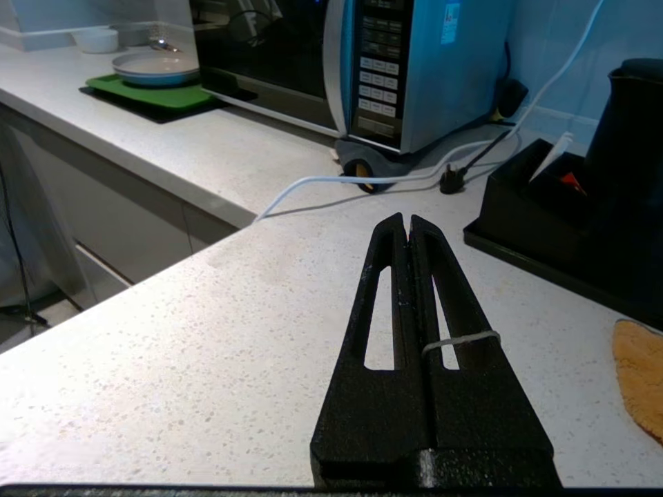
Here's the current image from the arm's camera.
- Say the depth of pixel column 47, row 192.
- Somewhere near 1.259 metres.
- Say the depth of pixel column 429, row 160.
- Somewhere near 0.720 metres.
- Say the depth of the microwave seen at column 368, row 69.
- Somewhere near 0.645 metres.
